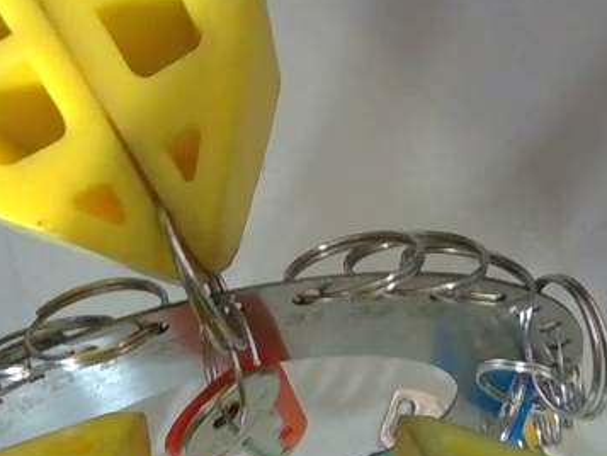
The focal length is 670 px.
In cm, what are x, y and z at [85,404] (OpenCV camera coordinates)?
(-3.9, 3.2, 11.9)

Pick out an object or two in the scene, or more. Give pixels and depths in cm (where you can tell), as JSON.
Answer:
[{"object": "keyring", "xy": [454, 329]}, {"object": "blue-headed key", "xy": [512, 390], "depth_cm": 13.7}, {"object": "red-headed key", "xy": [235, 434], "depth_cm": 12.2}, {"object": "small split ring", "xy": [194, 283]}]

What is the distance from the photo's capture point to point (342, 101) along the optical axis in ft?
1.023

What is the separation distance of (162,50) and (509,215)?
21.3cm

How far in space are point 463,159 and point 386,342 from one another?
0.599 feet

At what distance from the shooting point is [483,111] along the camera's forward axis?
301mm

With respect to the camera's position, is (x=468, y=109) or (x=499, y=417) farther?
(x=468, y=109)

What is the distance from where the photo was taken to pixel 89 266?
0.273 m

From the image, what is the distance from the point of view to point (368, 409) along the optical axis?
0.234m

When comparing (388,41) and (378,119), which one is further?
(388,41)

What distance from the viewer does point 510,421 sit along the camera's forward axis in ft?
0.452

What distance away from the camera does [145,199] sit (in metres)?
0.081

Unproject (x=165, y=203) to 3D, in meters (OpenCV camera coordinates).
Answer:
(-0.017, -0.003, 0.081)

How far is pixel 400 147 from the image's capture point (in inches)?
11.60

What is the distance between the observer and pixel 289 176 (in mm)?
291

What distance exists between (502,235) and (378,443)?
0.095 m

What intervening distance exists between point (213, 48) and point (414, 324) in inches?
2.51

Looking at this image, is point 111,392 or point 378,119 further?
point 378,119
